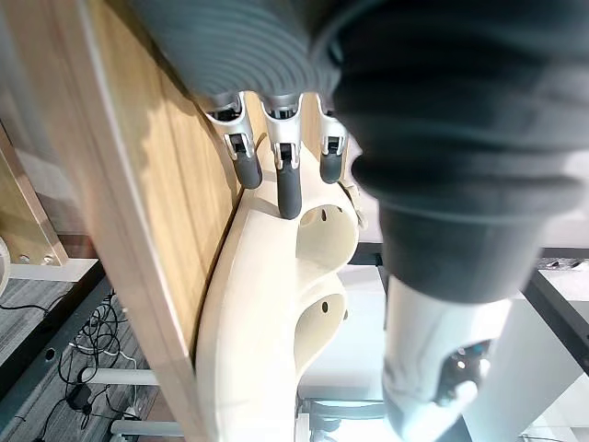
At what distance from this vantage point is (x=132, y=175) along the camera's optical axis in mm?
60

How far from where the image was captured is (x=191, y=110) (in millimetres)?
84

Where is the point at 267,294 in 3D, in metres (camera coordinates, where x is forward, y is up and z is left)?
(0.107, -0.026, 0.013)

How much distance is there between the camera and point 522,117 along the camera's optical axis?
0.045 m

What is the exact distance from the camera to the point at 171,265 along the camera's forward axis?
7.6 cm

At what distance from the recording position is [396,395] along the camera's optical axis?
0.085 metres

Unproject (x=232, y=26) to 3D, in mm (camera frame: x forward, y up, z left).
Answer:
(55, 39, 14)

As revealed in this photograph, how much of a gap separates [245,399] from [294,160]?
0.298 ft

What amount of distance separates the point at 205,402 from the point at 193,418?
0.016m

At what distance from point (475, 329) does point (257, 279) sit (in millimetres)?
71

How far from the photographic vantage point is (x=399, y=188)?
55mm

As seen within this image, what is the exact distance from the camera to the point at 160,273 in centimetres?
7.2

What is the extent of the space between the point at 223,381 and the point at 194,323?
21mm

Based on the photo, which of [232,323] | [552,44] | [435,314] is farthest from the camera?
[232,323]

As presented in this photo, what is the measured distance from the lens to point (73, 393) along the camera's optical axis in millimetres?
1039

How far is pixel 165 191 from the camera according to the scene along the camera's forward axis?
72mm

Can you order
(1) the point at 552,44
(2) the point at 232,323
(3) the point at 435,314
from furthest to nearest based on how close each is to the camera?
(2) the point at 232,323 > (3) the point at 435,314 > (1) the point at 552,44

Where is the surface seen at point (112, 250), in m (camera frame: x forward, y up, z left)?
(0.069, -0.006, 0.047)

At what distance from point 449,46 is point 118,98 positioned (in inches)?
2.38

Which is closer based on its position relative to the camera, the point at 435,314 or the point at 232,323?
the point at 435,314

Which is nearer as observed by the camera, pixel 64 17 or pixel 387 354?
pixel 64 17

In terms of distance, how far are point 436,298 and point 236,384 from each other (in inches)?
2.76

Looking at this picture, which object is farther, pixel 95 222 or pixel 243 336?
pixel 243 336
